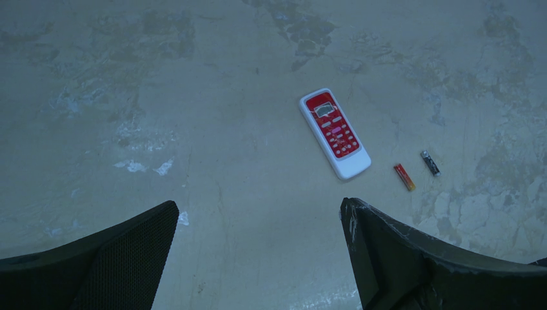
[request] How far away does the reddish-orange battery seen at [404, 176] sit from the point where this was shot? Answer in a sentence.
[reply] In camera coordinates, the reddish-orange battery seen at [404, 176] has a depth of 40.7 cm.
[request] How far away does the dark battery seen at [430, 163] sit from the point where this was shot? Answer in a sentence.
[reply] The dark battery seen at [430, 163] lies at roughly 42.2 cm from the camera.
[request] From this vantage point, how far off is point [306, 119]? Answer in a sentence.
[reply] Measured from the camera, point [306, 119] is 40.2 cm away.
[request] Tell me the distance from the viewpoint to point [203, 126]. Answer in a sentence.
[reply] Relative to the camera, point [203, 126] sits at a depth of 38.1 cm.
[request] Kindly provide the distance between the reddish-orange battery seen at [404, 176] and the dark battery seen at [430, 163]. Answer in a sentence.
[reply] Measured point to point, the reddish-orange battery seen at [404, 176] and the dark battery seen at [430, 163] are 5.3 cm apart.
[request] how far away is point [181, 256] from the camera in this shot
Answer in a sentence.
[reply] In camera coordinates, point [181, 256] has a depth of 33.9 cm.
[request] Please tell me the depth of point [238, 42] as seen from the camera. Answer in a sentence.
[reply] The range from the camera to point [238, 42] is 42.0 cm.
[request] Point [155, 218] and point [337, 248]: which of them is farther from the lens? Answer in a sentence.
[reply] Of point [155, 218] and point [337, 248], the one farther from the camera is point [337, 248].
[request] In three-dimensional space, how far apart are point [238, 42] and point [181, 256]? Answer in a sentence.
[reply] The direct distance between point [238, 42] and point [181, 256] works out to 31.2 cm.
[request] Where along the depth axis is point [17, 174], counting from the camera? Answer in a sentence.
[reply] Point [17, 174] appears at a camera distance of 32.9 cm.
